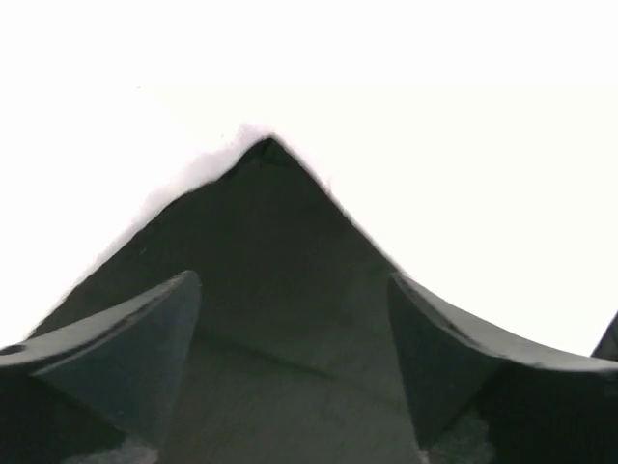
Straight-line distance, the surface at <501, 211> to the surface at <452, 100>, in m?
The estimated distance from the surface at <452, 100> to the surface at <501, 211> is 0.09 m.

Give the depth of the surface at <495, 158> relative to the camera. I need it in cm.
The z-distance from the camera to the surface at <495, 158> is 23 cm.

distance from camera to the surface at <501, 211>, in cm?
The range from the camera to the surface at <501, 211> is 25 cm.

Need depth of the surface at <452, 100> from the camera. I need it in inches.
Looking through the camera, the surface at <452, 100> is about 8 in away.

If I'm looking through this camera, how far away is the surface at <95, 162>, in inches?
The surface at <95, 162> appears at a camera distance of 7 in.

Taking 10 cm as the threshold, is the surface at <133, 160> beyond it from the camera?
yes

